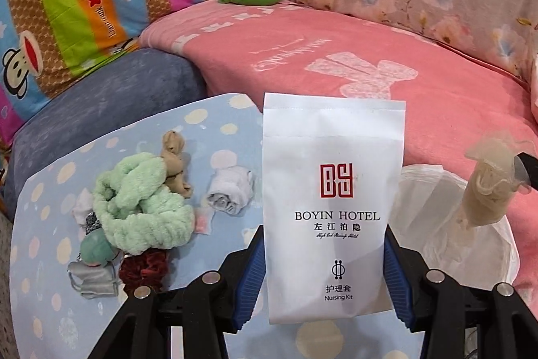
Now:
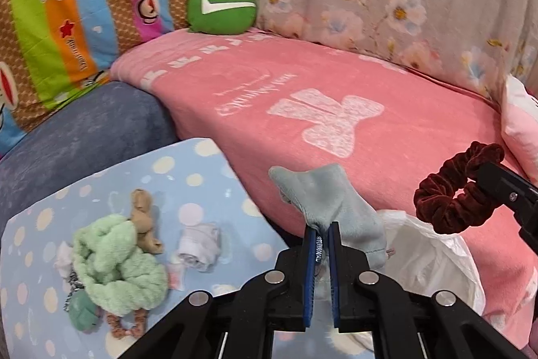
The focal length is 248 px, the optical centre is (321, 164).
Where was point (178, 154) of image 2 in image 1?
[212, 107]
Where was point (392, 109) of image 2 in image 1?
[426, 75]
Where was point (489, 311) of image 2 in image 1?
[518, 282]
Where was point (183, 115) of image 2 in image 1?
[216, 73]
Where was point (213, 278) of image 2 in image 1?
[243, 223]
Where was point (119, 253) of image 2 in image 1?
[145, 187]
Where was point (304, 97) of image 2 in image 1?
[340, 58]
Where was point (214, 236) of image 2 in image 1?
[248, 178]
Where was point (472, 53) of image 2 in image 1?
[502, 30]
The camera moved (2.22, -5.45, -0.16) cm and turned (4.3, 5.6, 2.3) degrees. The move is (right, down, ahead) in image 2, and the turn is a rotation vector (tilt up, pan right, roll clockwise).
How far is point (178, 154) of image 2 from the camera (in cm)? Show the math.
Same point in image 1: (212, 107)
Lens distortion: too large to triangulate
Depth ≈ 46.5 cm
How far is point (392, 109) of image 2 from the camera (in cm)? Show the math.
Same point in image 1: (426, 75)
Lens distortion: too large to triangulate
Depth ≈ 64.1 cm
